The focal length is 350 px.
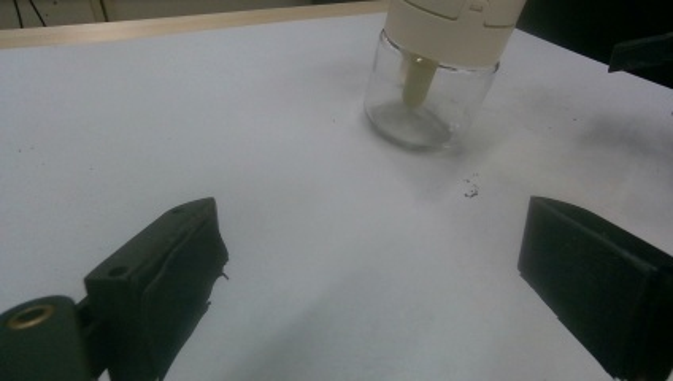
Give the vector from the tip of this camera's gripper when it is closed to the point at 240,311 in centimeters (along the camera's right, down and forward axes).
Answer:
(-5.3, 4.7, 4.0)

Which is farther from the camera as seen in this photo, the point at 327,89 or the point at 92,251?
the point at 327,89

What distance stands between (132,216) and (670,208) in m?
0.377

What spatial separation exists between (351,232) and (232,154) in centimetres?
9.5

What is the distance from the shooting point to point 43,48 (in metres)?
0.282

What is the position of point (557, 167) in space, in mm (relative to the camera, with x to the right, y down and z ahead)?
(182, -19, 281)

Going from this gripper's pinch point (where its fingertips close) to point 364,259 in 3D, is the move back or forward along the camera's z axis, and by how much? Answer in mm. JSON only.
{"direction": "forward", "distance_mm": 71}

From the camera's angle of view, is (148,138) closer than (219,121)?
Yes

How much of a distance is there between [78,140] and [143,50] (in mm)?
133

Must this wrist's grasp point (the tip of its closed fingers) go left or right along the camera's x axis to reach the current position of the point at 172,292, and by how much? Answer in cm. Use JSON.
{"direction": "left", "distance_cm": 4.2}

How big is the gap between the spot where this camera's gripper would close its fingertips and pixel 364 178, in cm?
12.0

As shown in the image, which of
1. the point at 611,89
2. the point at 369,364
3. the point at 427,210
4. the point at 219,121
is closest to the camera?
the point at 369,364

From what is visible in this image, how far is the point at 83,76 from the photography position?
0.862 feet

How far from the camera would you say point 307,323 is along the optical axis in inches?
6.10

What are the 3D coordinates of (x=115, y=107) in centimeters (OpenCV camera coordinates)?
(-15.7, -5.9, 24.2)

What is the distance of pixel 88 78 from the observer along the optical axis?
0.858ft

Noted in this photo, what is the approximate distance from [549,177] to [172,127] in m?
0.285

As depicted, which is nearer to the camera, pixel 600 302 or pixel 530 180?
pixel 600 302

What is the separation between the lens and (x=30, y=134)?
21.0 cm

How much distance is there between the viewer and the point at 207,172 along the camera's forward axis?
0.696ft

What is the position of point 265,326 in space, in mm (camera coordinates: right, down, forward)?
(-31, 59, 151)

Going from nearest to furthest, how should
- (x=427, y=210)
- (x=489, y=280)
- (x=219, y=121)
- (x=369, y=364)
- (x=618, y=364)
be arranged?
(x=618, y=364) < (x=369, y=364) < (x=489, y=280) < (x=427, y=210) < (x=219, y=121)

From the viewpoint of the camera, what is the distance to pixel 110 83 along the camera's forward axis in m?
0.262

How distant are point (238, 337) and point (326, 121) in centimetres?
17.7

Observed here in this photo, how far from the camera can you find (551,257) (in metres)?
0.082

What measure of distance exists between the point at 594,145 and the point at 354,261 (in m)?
0.281

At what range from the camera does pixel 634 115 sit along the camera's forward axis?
15.14 inches
